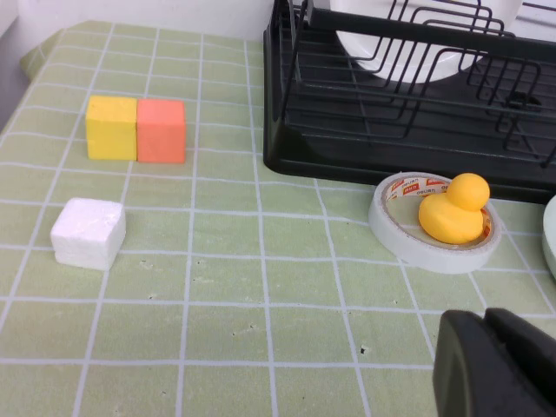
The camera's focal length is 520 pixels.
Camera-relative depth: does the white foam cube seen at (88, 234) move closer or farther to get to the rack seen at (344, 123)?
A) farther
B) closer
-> A
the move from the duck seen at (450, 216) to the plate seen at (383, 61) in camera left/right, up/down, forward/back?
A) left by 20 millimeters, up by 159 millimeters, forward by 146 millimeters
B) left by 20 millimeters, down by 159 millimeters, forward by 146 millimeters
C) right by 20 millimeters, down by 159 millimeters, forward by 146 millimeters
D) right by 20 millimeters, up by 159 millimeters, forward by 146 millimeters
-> A
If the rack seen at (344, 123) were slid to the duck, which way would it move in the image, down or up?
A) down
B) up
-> A
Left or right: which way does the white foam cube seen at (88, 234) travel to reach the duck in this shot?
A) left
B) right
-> B
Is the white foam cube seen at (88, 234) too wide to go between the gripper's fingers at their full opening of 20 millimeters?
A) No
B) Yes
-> B
